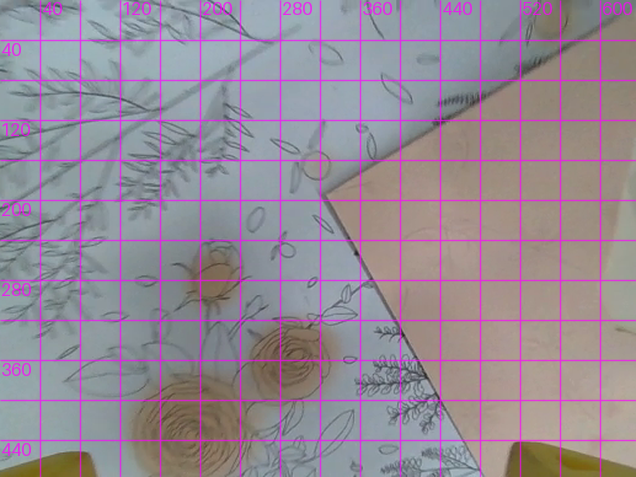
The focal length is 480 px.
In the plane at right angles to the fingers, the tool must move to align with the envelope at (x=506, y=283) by 73 mm to the right and 4 mm up.
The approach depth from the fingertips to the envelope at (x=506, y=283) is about 81 mm.
